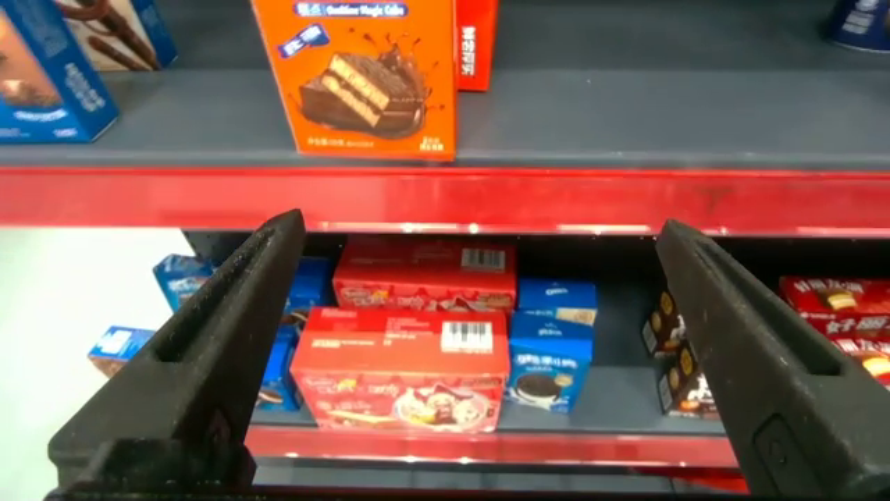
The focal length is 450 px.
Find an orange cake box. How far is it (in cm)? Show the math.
Position in the image: (363, 54)
Endpoints: (277, 80), (455, 80)
Size in pixels = 455 - 277 = 178 px
Actual size ≈ 10.4 cm
Depth = focal length × actual size / size in pixels = 450 × 10.4 / 178 = 26.3 cm
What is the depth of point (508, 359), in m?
0.496
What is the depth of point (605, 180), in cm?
28.8
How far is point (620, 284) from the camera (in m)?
0.743
